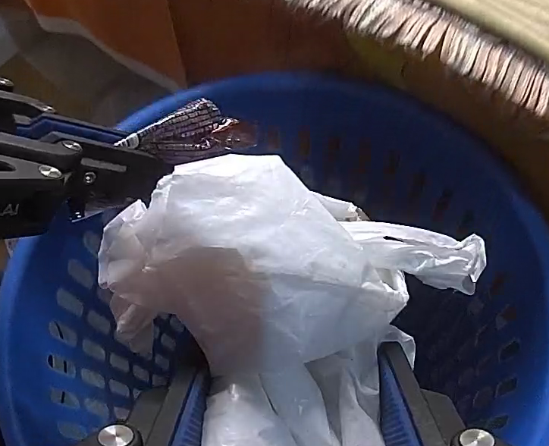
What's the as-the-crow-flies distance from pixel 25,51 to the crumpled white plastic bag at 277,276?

79.6 centimeters

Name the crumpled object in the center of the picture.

A white plastic bag

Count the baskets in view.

One

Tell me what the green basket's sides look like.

The basket is blue, not green, and its sides are perforated with rows of slots.

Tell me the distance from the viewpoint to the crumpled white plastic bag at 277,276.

10.4 centimeters

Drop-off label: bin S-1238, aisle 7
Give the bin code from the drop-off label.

S-1238

